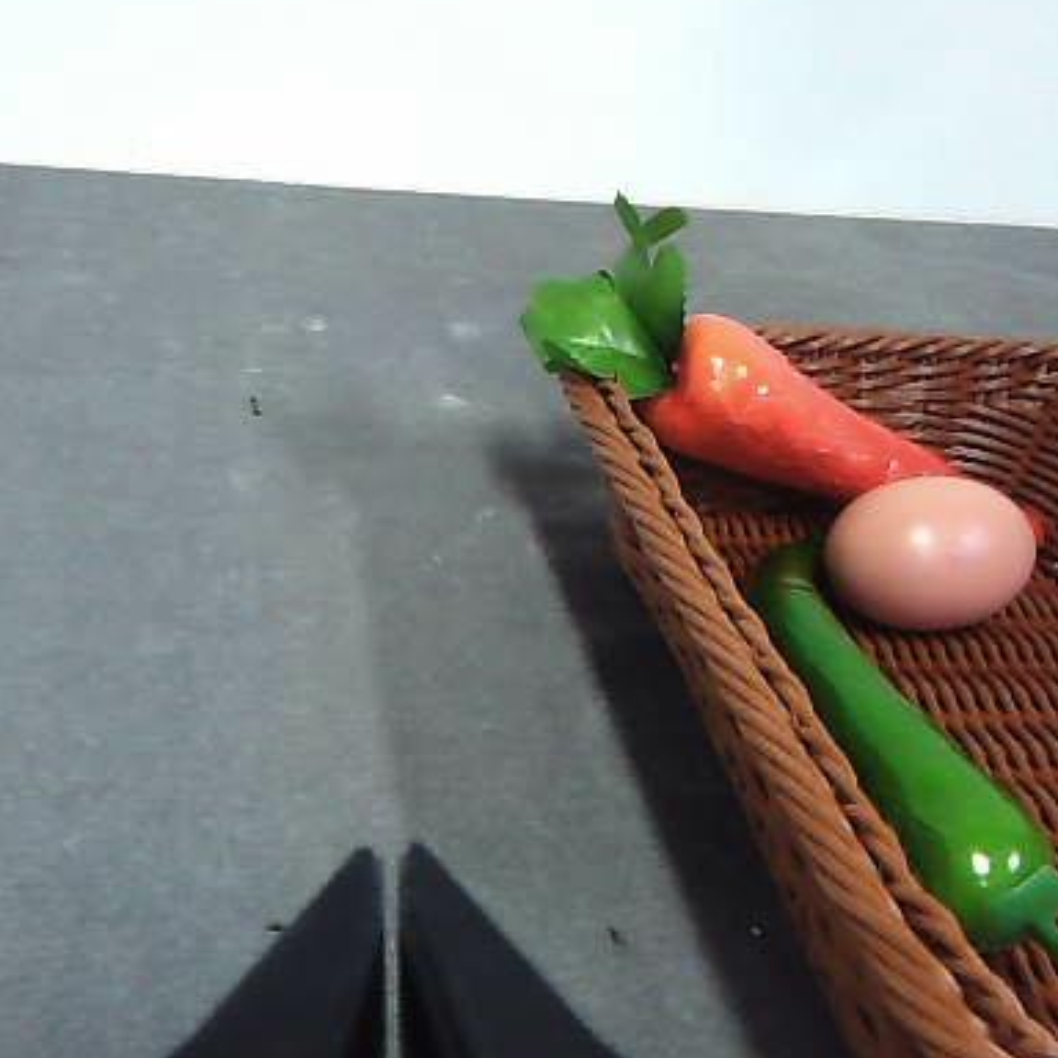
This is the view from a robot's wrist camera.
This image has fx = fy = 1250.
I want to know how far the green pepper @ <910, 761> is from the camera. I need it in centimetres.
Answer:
27.0 cm
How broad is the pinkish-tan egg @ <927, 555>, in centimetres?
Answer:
5.7 cm
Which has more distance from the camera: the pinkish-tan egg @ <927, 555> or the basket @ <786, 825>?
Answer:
The pinkish-tan egg
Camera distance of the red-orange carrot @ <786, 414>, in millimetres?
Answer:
374 mm
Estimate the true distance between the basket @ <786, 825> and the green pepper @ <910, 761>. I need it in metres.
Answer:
0.056 m
